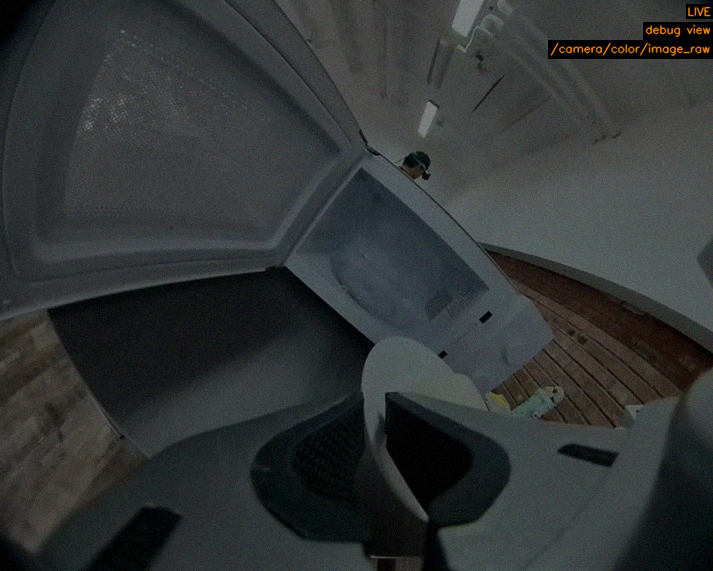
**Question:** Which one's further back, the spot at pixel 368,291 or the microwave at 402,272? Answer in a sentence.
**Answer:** Given the spot at pixel 368,291 and the microwave at 402,272, the farther one from the lens is the microwave at 402,272.

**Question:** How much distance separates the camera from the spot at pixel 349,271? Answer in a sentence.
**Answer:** The z-distance from the camera to the spot at pixel 349,271 is 453 mm.

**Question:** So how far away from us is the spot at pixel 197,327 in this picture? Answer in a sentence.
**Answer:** The spot at pixel 197,327 has a depth from the camera of 168 mm.

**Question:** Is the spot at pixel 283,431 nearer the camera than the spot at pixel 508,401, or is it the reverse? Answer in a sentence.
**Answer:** Checking the spot at pixel 283,431 against the spot at pixel 508,401, the one with less depth is the spot at pixel 283,431.

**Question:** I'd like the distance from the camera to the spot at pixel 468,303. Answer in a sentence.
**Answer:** The range from the camera to the spot at pixel 468,303 is 307 mm.

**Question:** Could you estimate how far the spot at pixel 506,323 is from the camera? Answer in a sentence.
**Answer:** The camera is separated from the spot at pixel 506,323 by 253 mm.

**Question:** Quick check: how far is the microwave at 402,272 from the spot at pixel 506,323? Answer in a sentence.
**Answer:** The straight-line distance between the microwave at 402,272 and the spot at pixel 506,323 is 341 mm.

